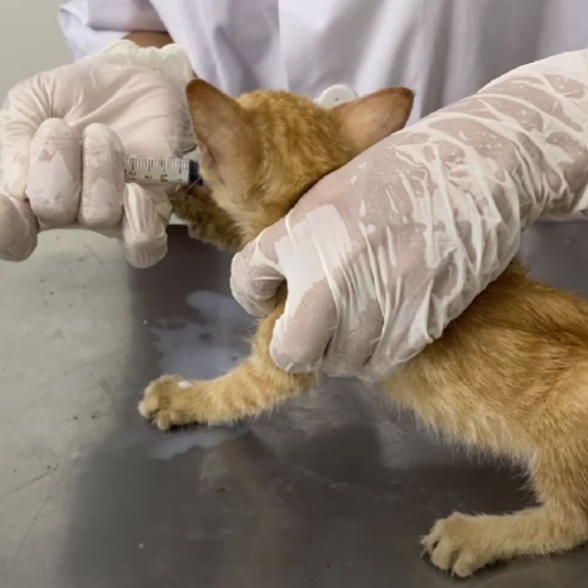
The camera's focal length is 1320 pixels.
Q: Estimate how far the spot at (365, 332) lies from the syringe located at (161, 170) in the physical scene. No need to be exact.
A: 11 cm
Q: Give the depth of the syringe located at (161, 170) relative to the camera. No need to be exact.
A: 53 cm
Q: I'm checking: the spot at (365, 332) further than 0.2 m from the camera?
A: Yes
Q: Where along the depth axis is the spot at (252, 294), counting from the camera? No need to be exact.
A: 50 cm
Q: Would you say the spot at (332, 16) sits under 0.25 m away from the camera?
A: No
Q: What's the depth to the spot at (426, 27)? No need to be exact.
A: 57 cm
